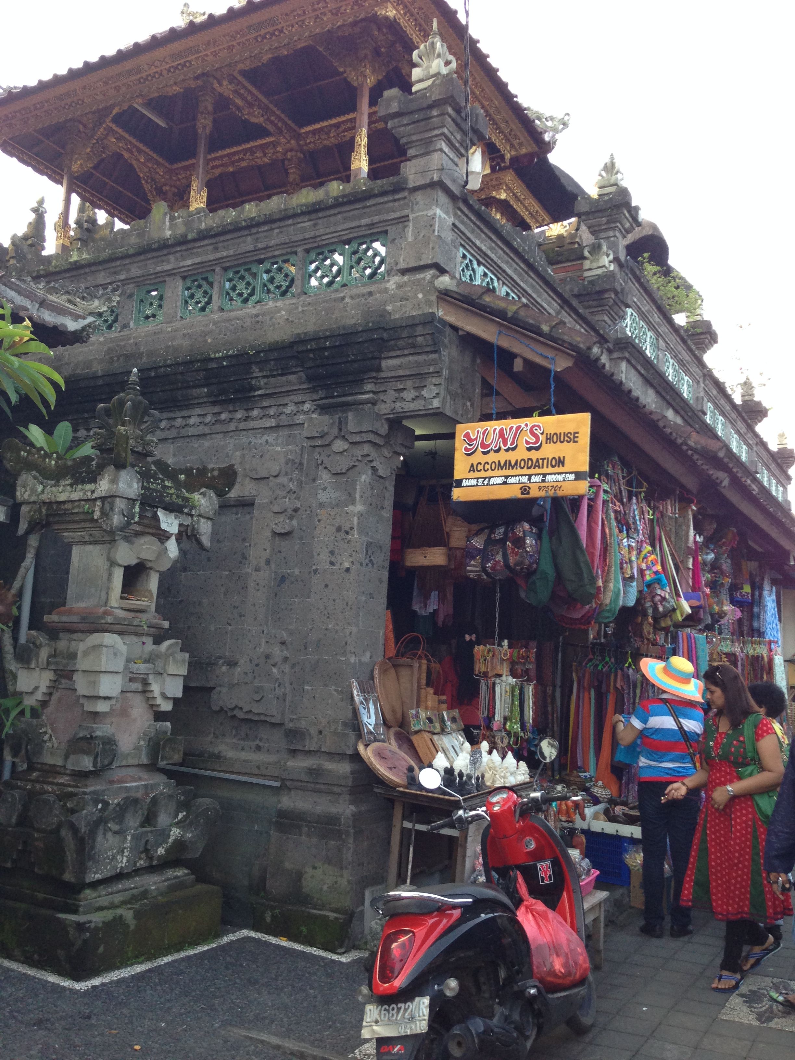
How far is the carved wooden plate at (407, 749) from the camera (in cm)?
691.0
